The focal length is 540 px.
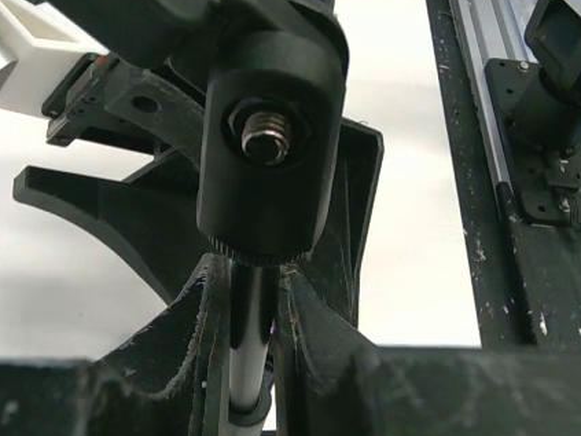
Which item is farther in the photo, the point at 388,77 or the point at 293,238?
the point at 388,77

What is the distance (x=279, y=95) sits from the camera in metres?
0.078

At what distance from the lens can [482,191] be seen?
478mm

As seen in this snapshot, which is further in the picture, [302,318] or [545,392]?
[302,318]

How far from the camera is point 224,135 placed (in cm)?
8.2

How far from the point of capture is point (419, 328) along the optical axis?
387 millimetres

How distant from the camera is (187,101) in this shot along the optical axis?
0.147 m

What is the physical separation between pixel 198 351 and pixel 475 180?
1.443 ft

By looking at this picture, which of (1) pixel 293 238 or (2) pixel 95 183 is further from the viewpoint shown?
(2) pixel 95 183

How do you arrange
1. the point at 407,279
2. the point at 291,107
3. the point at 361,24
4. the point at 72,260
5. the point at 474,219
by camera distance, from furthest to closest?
the point at 361,24, the point at 474,219, the point at 407,279, the point at 72,260, the point at 291,107

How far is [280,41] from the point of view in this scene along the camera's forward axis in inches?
3.15

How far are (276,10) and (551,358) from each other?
0.065 meters

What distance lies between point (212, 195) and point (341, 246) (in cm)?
11.1

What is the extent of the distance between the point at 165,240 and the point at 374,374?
0.209 m

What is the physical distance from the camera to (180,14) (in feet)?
0.251

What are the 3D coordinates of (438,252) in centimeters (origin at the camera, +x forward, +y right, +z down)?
(42.6, 11.5, 2.6)

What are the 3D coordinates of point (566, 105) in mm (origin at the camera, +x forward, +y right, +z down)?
(444, 224, -92)

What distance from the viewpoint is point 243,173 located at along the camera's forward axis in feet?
0.274

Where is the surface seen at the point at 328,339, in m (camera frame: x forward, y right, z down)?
(0.090, 0.006, 0.020)

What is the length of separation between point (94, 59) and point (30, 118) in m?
0.316

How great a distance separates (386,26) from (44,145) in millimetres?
370

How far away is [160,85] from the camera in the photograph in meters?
0.142

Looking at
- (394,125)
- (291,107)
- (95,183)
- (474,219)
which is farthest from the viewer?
(394,125)
